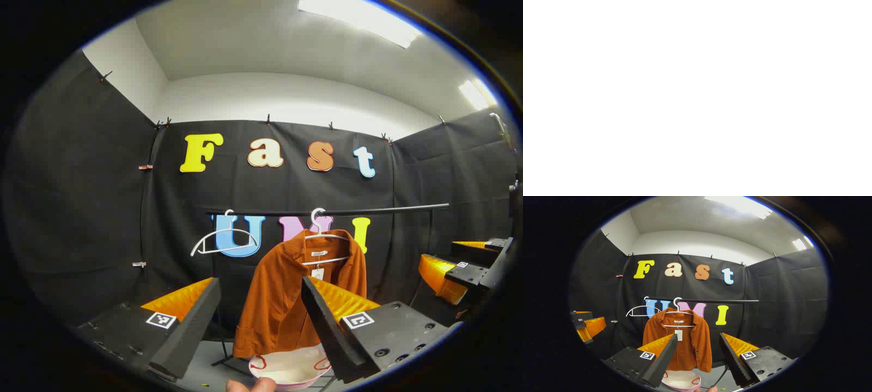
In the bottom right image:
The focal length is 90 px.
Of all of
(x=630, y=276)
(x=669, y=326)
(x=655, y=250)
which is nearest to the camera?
(x=669, y=326)

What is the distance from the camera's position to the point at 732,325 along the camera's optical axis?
1.077 metres

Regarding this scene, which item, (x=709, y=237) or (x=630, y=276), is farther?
(x=709, y=237)

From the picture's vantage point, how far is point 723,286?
117.2 cm

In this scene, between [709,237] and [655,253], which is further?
[709,237]

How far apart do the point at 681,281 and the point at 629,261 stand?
89.8 centimetres

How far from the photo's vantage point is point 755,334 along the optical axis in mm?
899

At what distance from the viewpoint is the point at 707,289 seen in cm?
111.2

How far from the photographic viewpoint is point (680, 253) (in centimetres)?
118.4

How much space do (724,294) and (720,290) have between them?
0.082m

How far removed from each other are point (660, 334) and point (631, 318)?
0.806 metres

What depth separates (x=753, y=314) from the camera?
1.025m

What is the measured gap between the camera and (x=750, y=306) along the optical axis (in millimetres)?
1119

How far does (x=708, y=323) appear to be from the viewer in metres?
1.010

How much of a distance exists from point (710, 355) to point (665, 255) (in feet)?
4.671

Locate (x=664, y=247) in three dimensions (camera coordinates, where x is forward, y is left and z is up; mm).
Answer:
(1610, 781, 1286)

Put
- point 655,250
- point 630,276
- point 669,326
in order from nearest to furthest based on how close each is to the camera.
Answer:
point 669,326 < point 630,276 < point 655,250

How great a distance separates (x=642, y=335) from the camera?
0.893 m

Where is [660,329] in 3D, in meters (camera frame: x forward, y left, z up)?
(0.422, 0.206, -0.212)

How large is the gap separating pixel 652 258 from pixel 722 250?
1484 millimetres

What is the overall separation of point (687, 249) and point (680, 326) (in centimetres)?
191.0

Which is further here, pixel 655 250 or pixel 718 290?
pixel 655 250

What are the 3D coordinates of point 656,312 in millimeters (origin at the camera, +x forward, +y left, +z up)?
(932, 492, -213)
